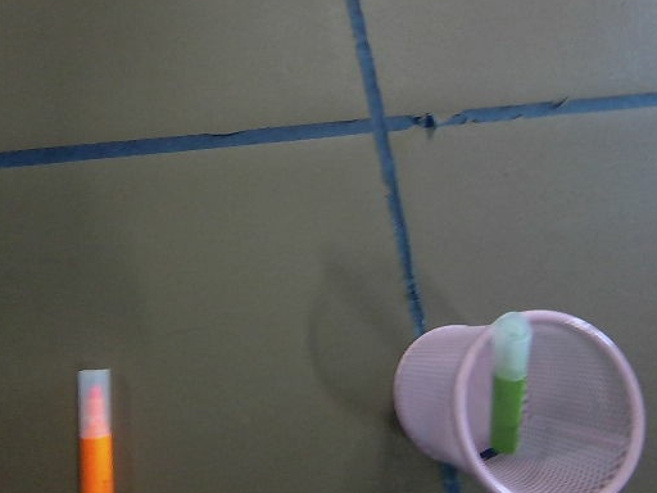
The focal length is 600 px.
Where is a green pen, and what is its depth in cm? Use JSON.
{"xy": [506, 387], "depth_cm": 28.5}
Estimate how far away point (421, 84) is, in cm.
39.7
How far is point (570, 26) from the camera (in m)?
0.423
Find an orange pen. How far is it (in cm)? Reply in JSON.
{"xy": [98, 480], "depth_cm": 31.9}
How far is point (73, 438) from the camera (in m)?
0.328
